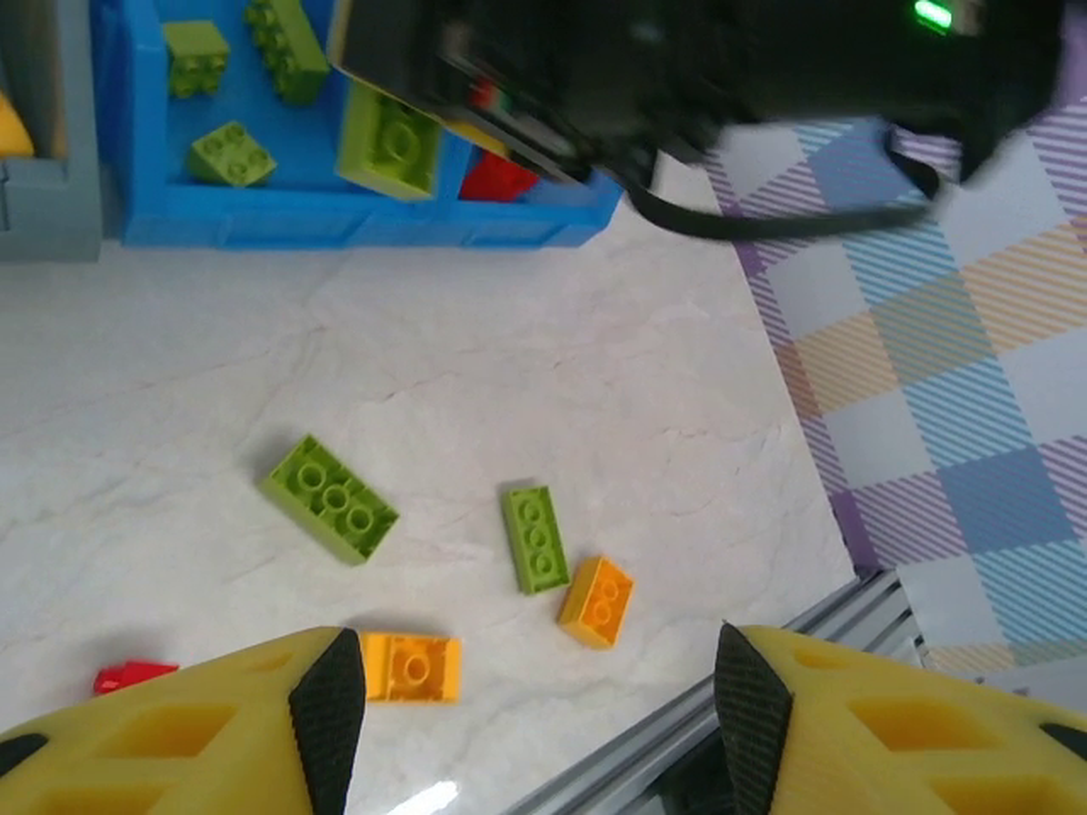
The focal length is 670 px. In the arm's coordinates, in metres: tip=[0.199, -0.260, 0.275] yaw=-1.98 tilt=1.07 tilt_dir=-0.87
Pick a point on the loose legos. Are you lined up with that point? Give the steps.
Loose legos: at (332, 496)
Going straight down, the gripper lands at: (148, 708)
Error right in the image ≈ 0.059 m
Error up in the image ≈ 0.098 m
Image right, in the arm's axes = (cos(yaw), sin(yaw)) = (cos(-1.98), sin(-1.98)) = (-0.398, -0.917)
Image up, in the arm's axes = (-sin(yaw), cos(yaw)) = (0.917, -0.398)
Move = error right * image right + error up * image up = 0.059 * (-0.398, -0.917) + 0.098 * (0.917, -0.398) = (0.066, -0.093) m
Goal = tip + move = (0.199, -0.260) + (0.066, -0.093) = (0.265, -0.353) m
Distance to move = sqrt(0.066^2 + (-0.093)^2) = 0.114 m
Lined up (within 0.02 m)? 0.114 >= 0.02, so no
